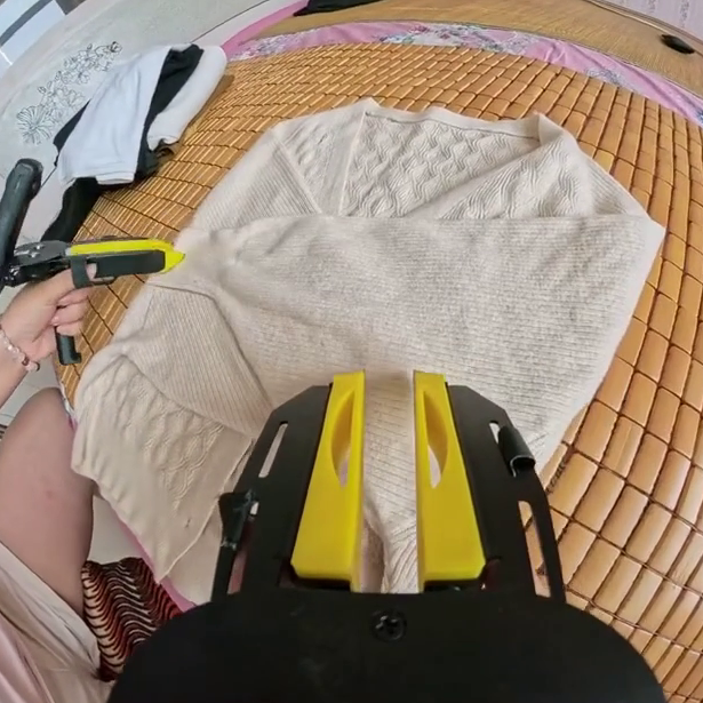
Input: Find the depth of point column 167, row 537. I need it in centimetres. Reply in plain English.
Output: From the viewpoint of this photo, point column 167, row 537 is 24.6 cm away.
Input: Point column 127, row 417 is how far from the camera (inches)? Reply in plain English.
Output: Point column 127, row 417 sits 12.2 in from the camera.
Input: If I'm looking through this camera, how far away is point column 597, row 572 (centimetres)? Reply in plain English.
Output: Point column 597, row 572 appears at a camera distance of 14.5 cm.
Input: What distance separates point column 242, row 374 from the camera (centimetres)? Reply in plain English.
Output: The estimated depth of point column 242, row 374 from the camera is 27.8 cm.
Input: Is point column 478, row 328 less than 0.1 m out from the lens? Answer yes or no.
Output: no
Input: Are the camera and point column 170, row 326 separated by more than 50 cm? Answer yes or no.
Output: no
